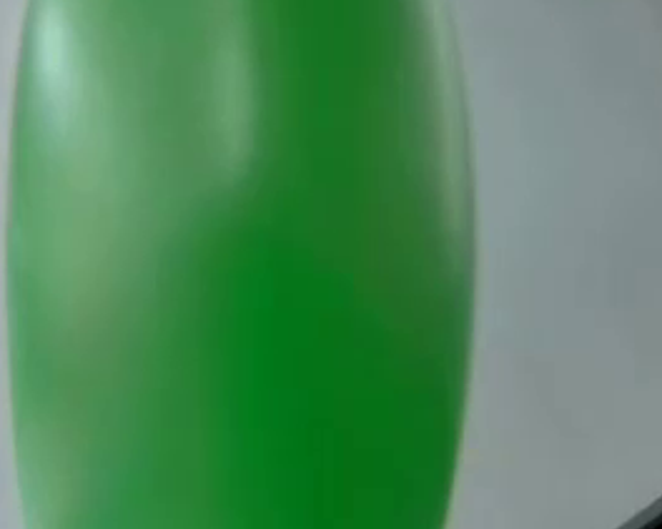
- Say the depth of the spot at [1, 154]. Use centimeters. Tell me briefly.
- The z-distance from the camera to the spot at [1, 154] is 32.3 cm.
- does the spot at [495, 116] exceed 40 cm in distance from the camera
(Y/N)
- N
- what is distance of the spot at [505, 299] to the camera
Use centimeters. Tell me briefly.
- The z-distance from the camera to the spot at [505, 299] is 31.6 cm.
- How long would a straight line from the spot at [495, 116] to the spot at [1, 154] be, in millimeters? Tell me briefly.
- The Euclidean distance from the spot at [495, 116] to the spot at [1, 154] measures 483 mm.
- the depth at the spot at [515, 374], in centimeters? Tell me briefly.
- The spot at [515, 374] has a depth from the camera of 30.3 cm.
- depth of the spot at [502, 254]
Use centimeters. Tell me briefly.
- The spot at [502, 254] lies at roughly 32.3 cm from the camera.
